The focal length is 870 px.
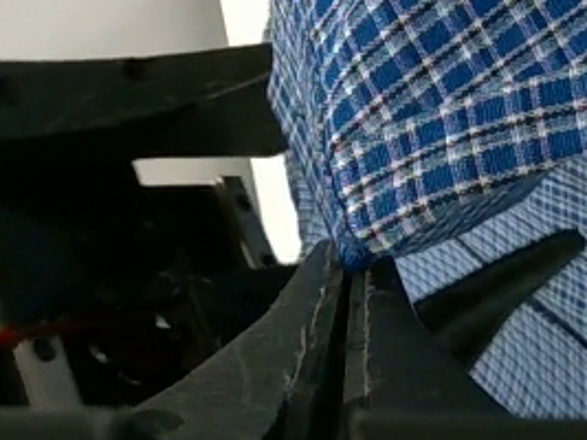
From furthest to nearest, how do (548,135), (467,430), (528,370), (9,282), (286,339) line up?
(528,370), (9,282), (548,135), (286,339), (467,430)

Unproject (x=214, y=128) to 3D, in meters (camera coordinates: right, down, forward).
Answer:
(-0.020, -0.024, 0.228)

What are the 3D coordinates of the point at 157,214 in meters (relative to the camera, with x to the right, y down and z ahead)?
(-0.037, -0.002, 0.242)

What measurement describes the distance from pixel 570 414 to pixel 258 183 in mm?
415

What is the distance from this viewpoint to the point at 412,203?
0.130 metres

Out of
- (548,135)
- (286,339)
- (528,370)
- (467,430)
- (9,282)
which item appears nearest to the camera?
(467,430)

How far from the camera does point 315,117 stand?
150 millimetres

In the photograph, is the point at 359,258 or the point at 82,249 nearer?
the point at 359,258

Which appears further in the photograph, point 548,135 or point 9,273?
point 9,273

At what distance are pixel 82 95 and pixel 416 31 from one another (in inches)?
3.99

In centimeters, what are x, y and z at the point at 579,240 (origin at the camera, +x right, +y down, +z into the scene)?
(6.8, 0.5, 20.0)

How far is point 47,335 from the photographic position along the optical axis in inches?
7.89

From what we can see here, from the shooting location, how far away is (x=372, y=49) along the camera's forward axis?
0.455ft

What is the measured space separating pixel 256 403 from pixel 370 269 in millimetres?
50

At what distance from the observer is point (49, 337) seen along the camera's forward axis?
20.1 cm

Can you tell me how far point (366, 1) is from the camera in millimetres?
141

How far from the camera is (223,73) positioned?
216 mm

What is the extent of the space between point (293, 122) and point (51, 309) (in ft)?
0.247

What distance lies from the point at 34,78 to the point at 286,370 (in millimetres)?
140

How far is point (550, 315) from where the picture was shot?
32.8cm

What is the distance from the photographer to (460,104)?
131 millimetres
